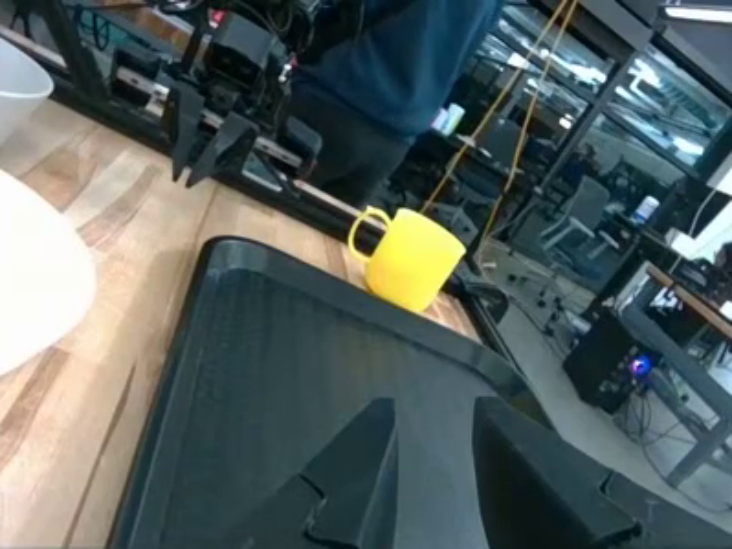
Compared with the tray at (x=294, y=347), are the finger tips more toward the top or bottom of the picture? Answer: bottom
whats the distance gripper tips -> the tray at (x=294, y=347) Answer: 368 millimetres
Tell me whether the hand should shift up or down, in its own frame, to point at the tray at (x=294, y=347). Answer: down
